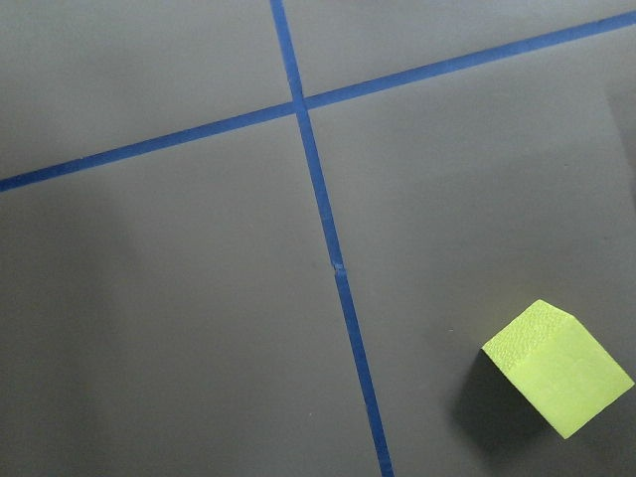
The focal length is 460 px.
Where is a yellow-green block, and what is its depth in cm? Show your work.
Location: (544, 352)
Endpoints: (524, 395), (590, 336)
Size in the image = √((590 - 524)² + (395 - 336)²) = 89 px
True size ≈ 5.9 cm
Distance = focal length · true size / size in the image = 460 · 5.9 / 89 = 30.5 cm
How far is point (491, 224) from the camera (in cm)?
36.6
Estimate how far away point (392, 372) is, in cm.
38.0
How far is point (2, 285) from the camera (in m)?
0.403
